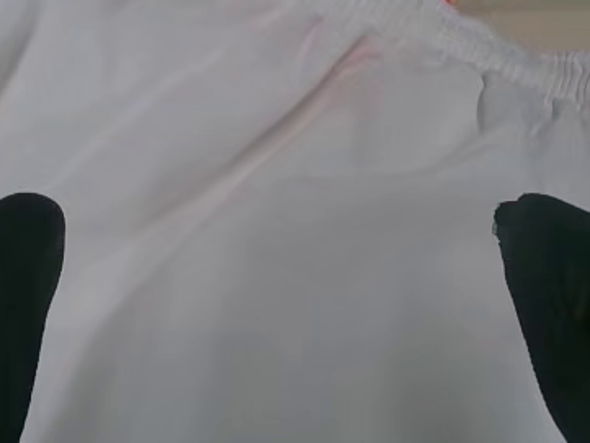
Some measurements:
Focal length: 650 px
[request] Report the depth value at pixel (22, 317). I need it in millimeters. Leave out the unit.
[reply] 80
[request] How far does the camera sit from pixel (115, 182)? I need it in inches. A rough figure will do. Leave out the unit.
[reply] 8
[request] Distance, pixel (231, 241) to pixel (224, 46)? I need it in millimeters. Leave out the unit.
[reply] 88
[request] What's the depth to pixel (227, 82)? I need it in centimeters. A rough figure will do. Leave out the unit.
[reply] 23
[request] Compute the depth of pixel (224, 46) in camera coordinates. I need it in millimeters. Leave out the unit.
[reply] 241
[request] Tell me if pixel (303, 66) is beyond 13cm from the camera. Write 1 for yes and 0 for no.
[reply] 1
